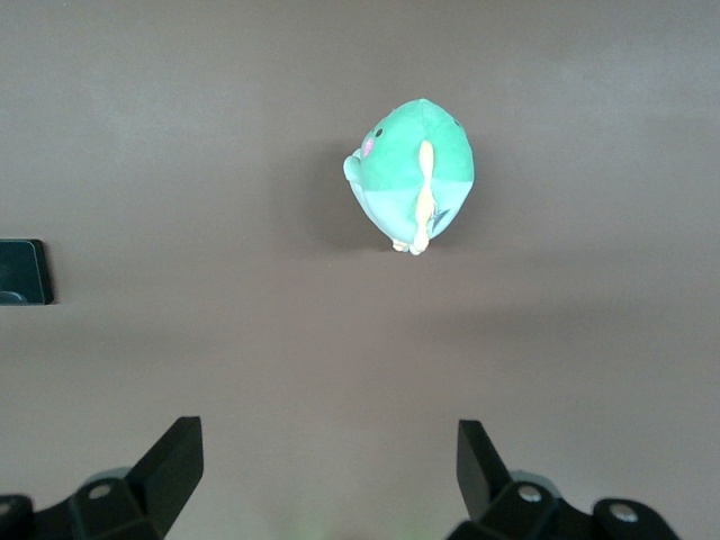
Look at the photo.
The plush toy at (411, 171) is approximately 0.115 metres in width.
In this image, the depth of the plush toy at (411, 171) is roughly 0.363 metres.
